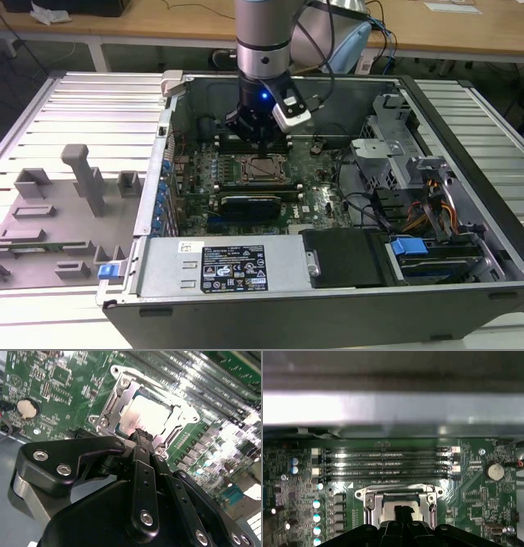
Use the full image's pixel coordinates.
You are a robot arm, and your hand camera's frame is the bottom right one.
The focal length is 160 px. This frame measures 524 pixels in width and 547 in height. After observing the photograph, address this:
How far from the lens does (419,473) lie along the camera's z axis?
187mm

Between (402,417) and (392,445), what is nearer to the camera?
(402,417)

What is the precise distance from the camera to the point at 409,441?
0.187 meters

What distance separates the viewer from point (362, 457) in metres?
0.183

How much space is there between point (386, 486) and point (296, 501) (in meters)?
0.103

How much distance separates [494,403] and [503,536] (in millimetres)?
224

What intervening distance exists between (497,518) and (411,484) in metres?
0.115

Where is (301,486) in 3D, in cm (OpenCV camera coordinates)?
(-10.2, 4.0, 18.1)

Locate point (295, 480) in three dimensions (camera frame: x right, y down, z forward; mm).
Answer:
(-109, 34, 180)

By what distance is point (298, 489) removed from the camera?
0.180 metres

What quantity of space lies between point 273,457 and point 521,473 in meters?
0.307

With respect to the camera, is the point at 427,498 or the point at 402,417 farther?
the point at 427,498

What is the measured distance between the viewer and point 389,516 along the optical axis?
180 mm

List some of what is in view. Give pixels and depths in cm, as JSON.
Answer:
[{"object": "chip", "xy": [389, 510], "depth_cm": 17.8}]

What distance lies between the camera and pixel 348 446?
183 mm

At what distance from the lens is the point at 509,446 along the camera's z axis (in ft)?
0.640

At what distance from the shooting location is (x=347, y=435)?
16.9cm

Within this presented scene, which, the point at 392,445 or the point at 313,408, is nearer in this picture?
the point at 313,408
